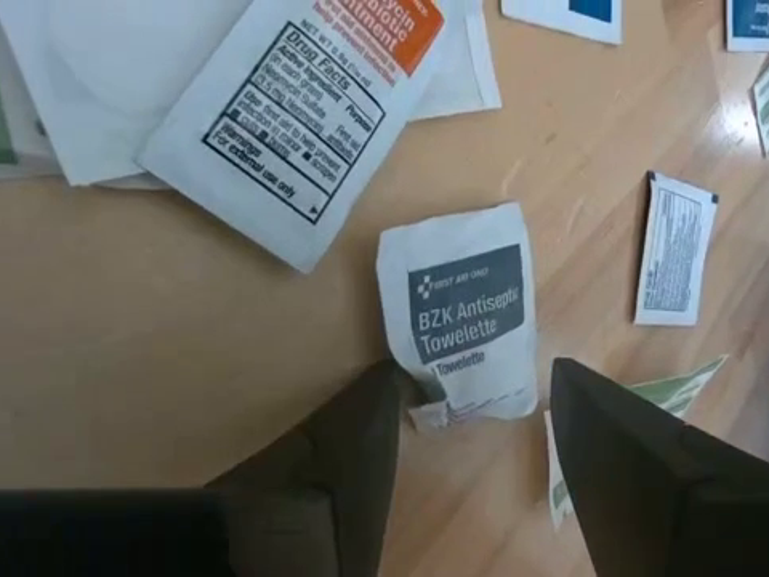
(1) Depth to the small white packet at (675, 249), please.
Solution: 180 millimeters
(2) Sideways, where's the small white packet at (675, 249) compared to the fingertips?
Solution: right: 75 millimeters
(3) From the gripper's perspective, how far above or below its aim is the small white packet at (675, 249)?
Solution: up: 6 millimeters
